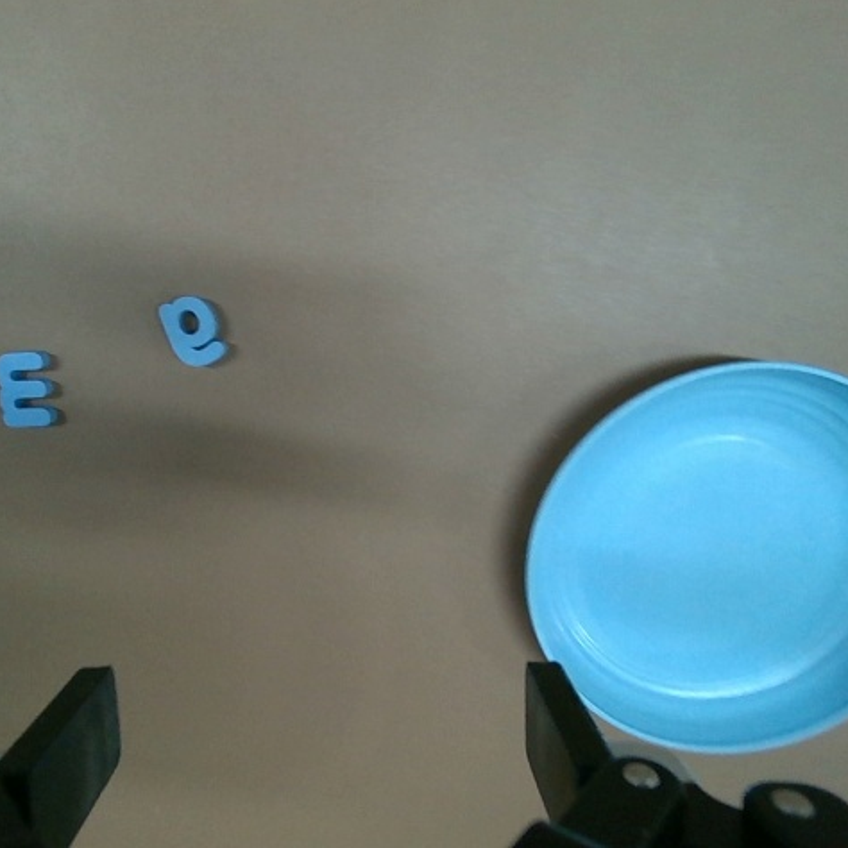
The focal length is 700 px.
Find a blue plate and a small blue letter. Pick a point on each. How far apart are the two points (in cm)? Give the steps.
Blue plate: at (732, 544), depth ≈ 34.0 cm
Small blue letter: at (16, 390), depth ≈ 33.0 cm
Gap across the image ≈ 35.6 cm
Depth gap = 34.0 - 33.0 = 1.0 cm
Straight-line distance = √(gap across the image² + depth gap²) = √(35.6² + 1.0²) = 35.6 cm
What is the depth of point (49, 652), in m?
0.368
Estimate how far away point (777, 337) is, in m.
0.322
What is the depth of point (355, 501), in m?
0.345
